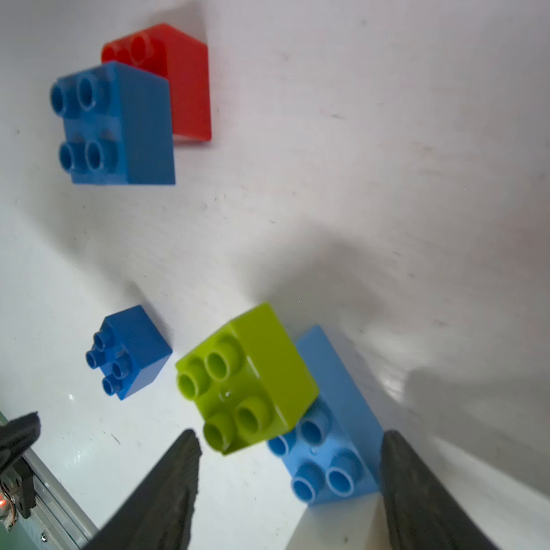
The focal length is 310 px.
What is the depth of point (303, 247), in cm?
10.8
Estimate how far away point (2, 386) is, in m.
0.30
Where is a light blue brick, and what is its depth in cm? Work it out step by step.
Position in the image: (329, 451)
Edge pixels: (270, 451), (364, 398)
Span in the image = √((364 − 270)² + (451 − 398)²) = 108 px
Physical span ≈ 3.6 cm
Depth = focal length × physical span / span in the image = 310 × 3.6 / 108 = 10.3 cm
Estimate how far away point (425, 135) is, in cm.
8.3
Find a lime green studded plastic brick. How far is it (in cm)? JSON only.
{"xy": [246, 381], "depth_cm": 8.6}
